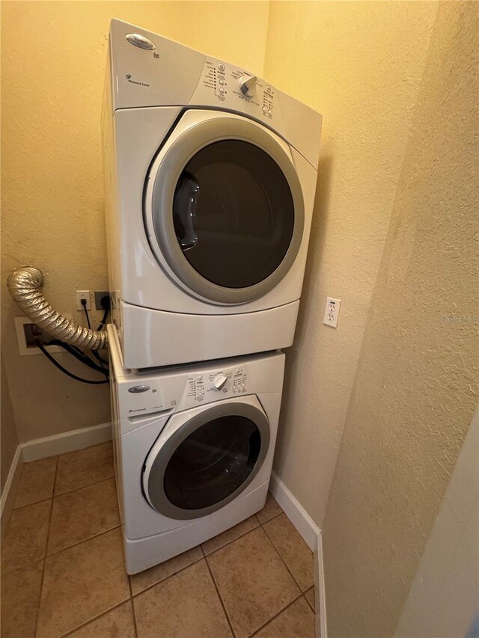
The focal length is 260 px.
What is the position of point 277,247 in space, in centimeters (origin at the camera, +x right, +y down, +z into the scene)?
(12, -24, 87)

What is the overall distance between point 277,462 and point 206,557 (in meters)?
0.51

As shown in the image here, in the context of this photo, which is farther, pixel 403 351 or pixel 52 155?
pixel 52 155

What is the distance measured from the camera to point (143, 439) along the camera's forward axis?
81 centimetres

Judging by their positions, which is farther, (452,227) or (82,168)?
(82,168)

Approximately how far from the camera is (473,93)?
0.48 metres

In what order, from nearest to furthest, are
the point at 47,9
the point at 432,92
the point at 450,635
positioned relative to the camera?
the point at 450,635 < the point at 432,92 < the point at 47,9

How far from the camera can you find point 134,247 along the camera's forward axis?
682 mm

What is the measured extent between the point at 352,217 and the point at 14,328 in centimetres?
157

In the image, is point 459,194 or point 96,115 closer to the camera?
point 459,194

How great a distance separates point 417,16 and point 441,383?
915 millimetres

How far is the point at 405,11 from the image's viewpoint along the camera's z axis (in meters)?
0.70

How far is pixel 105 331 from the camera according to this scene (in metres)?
1.36

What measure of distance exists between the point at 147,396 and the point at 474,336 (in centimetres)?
78

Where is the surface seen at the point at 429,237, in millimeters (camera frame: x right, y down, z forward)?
(415, -178, 575)

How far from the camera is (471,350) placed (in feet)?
1.45

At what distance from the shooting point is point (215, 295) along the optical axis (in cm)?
78

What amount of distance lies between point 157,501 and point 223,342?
576mm

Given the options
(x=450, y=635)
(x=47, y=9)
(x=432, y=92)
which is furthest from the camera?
(x=47, y=9)

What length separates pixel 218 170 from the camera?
724 millimetres

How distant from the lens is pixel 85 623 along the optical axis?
876mm

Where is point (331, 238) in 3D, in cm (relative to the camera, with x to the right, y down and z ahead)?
(34, -30, 99)

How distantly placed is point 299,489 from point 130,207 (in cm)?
133
